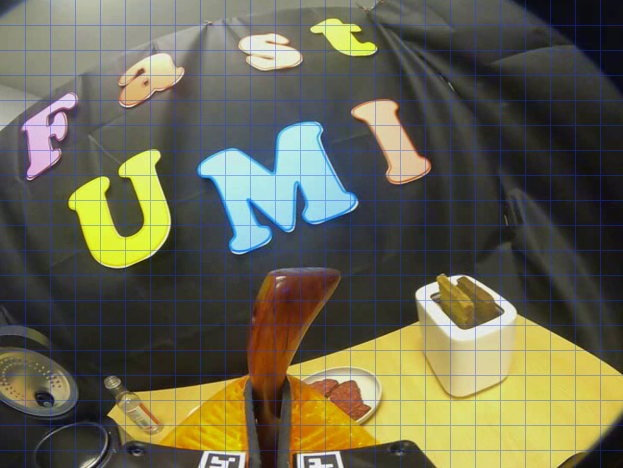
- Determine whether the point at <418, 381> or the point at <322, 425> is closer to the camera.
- the point at <322, 425>
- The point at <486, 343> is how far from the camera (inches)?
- 12.2 in
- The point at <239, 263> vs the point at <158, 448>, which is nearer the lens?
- the point at <158, 448>
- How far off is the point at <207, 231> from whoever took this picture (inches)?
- 27.3 in
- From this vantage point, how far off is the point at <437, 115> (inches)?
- 29.8 in
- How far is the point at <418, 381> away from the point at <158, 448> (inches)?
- 21.2 in
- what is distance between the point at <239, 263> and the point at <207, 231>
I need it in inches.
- 5.3 in
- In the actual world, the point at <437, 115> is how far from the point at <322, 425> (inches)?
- 37.8 in
